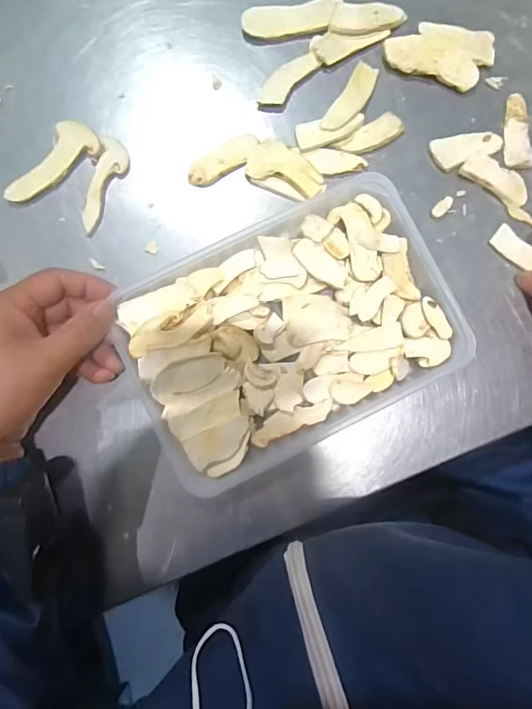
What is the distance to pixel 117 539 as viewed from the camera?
0.335 metres

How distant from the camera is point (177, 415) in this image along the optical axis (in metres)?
0.320

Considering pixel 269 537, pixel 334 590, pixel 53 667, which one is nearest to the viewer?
pixel 334 590

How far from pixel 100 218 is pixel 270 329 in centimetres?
15.9

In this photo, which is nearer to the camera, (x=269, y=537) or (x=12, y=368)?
(x=12, y=368)

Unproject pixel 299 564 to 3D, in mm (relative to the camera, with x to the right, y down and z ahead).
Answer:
(18, 114, 246)

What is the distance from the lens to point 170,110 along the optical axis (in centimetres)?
36.2

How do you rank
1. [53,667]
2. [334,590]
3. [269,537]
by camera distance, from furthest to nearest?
[269,537], [53,667], [334,590]

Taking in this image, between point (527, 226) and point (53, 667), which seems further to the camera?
point (527, 226)

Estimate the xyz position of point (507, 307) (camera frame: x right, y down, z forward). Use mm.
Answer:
(192, -37, 361)

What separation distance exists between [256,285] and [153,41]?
220mm

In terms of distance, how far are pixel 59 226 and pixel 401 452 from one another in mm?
320

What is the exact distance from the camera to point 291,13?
0.373 metres

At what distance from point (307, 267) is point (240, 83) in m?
0.164

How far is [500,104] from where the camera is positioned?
372mm

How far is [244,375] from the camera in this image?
33.4cm

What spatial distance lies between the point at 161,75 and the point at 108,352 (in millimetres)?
228

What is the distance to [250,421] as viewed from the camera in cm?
33.2

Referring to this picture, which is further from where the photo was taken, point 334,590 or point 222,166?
point 222,166

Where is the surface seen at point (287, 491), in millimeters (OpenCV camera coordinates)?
(17, 106, 351)

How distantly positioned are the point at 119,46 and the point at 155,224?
0.497 ft

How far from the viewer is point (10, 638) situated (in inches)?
10.07

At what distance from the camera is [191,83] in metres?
0.366
